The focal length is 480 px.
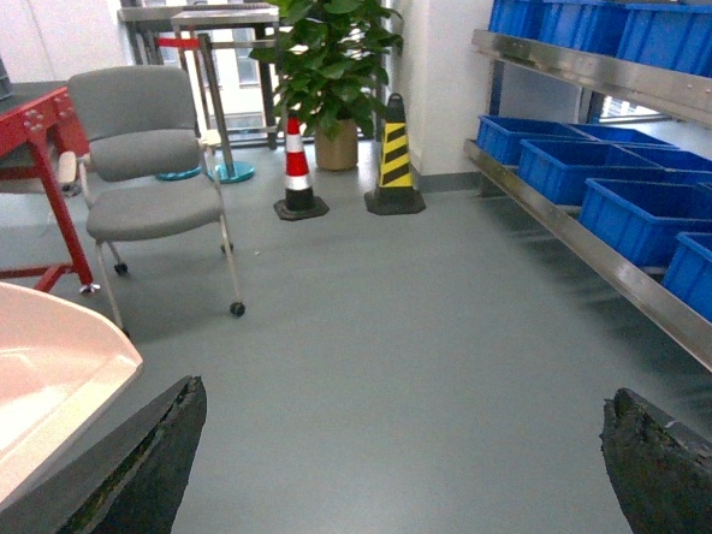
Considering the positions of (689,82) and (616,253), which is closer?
(689,82)

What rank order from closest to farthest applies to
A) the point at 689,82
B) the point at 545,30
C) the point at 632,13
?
the point at 689,82 → the point at 632,13 → the point at 545,30

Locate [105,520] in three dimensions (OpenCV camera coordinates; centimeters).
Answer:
(-3.6, 3.7, 6.9)

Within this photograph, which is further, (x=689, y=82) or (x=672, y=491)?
(x=689, y=82)

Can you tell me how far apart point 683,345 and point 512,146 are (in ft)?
4.148

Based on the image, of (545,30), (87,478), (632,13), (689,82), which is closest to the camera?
(87,478)

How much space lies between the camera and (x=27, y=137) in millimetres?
1729

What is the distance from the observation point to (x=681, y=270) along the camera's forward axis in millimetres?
1340

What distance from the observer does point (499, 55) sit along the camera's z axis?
2240 mm

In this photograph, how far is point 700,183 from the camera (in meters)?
1.798

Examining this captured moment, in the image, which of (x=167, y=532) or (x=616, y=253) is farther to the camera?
(x=616, y=253)

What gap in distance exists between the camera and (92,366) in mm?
290

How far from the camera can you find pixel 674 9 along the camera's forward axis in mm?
1297

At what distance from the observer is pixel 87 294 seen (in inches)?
83.42

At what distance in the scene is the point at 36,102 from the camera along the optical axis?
5.959 ft

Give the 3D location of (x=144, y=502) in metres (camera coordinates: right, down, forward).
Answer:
(-0.035, 0.039, 0.078)

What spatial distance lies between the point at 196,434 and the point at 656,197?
6.633 feet

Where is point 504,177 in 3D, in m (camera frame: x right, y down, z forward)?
(0.711, -0.429, 2.291)

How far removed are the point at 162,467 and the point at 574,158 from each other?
2.400m

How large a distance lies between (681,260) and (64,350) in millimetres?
1519

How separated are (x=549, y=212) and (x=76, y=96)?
6.250 ft

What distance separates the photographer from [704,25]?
3.984 ft
